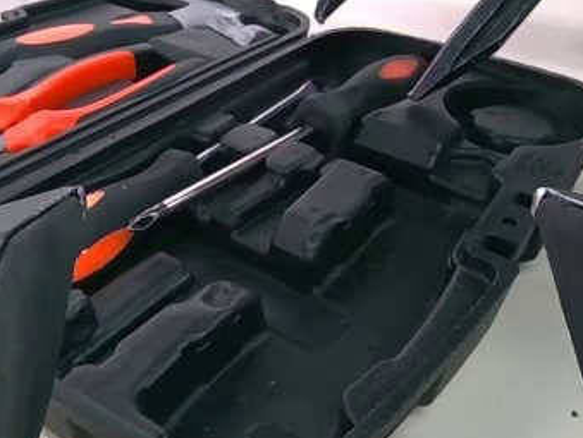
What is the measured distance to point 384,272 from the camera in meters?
0.22

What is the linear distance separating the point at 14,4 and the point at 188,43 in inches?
8.30

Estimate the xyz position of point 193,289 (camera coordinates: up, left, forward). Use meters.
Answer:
(-0.022, 0.031, 0.208)

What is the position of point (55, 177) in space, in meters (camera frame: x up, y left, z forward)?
(0.014, 0.079, 0.223)

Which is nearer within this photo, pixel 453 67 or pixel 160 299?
pixel 160 299

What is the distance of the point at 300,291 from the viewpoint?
8.39 inches

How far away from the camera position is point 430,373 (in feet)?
0.53

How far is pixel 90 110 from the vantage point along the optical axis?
0.26m

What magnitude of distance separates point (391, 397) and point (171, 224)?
10.5 centimetres

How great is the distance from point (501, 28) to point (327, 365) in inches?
6.52

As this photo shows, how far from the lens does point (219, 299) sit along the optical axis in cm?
19.2

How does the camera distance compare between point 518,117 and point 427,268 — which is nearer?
point 427,268

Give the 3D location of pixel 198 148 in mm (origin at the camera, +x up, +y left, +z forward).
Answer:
(27, 37, 260)

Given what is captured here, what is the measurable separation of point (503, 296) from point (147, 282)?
101 mm

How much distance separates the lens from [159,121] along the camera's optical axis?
254 mm

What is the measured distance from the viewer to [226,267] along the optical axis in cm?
22.2

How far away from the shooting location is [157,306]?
0.20 m

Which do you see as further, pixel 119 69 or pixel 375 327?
pixel 119 69

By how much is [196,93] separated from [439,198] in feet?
0.34

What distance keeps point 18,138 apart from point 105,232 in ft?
0.22

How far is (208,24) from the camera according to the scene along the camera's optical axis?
36.5 centimetres

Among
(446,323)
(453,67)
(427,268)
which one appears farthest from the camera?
(453,67)

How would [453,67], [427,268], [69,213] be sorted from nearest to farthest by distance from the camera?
[69,213]
[427,268]
[453,67]
